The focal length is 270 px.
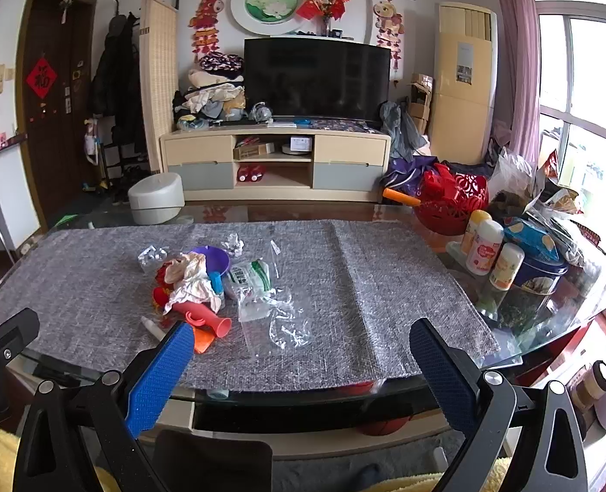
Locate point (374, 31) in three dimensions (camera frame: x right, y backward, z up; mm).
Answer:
(578, -1567, 1724)

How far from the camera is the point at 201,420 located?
36.1 centimetres

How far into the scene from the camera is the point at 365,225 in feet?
1.996

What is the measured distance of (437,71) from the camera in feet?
4.904

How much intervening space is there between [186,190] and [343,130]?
3.605ft

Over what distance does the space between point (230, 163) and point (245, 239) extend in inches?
48.68

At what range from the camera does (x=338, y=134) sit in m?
1.531

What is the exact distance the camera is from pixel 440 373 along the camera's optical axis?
76mm

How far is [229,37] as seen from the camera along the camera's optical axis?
1557 millimetres

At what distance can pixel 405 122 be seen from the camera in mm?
1662

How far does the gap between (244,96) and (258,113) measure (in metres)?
0.191

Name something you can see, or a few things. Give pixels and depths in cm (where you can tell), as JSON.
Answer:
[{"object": "red basket", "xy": [450, 205], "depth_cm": 51.3}, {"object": "blue tin", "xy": [536, 272]}]

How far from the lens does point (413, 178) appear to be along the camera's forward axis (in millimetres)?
1624

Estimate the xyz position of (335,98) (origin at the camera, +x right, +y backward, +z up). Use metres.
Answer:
(0.247, -1.763, 1.097)

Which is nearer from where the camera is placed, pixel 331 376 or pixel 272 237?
pixel 331 376

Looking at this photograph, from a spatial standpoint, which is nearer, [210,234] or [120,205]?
[210,234]

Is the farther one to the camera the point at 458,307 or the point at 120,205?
the point at 120,205

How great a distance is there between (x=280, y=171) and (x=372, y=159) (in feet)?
2.180
